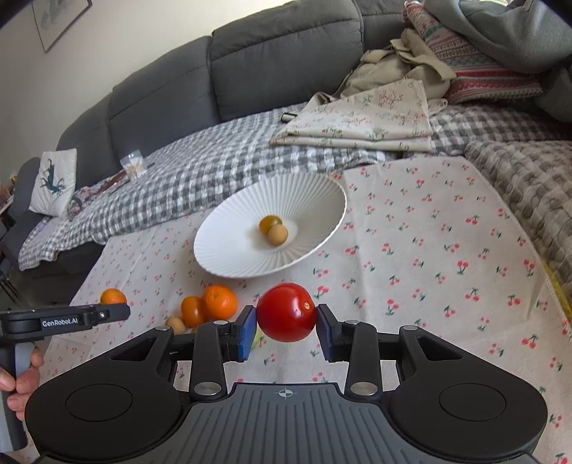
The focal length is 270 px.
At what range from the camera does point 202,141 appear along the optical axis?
30.42 inches

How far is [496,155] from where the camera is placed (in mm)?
280

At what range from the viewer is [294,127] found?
0.510m

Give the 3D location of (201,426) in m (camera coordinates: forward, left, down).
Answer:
(0.044, 0.018, 0.037)

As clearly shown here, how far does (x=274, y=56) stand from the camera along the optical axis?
743 mm

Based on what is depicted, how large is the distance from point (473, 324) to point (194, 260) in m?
0.377

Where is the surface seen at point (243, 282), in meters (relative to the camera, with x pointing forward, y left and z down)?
(0.333, 0.055, 0.044)

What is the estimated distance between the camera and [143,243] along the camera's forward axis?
511 mm

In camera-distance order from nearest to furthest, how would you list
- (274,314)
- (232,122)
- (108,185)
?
(274,314), (232,122), (108,185)

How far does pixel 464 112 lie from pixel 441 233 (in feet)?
1.067

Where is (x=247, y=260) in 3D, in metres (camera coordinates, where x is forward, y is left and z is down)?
(0.338, 0.051, 0.017)

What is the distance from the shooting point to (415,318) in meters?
0.220

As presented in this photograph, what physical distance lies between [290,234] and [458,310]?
235mm

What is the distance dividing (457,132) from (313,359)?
0.444 metres

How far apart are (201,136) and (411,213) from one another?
775mm

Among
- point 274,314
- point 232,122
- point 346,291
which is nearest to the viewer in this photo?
point 274,314

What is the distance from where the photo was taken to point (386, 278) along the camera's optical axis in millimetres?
266

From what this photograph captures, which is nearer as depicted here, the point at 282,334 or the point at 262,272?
the point at 282,334

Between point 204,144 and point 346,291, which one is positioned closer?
point 346,291

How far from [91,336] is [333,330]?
0.440 m

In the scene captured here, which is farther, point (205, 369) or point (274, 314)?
point (274, 314)

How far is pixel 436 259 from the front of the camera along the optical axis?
10.08 inches

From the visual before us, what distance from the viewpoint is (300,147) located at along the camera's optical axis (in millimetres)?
475
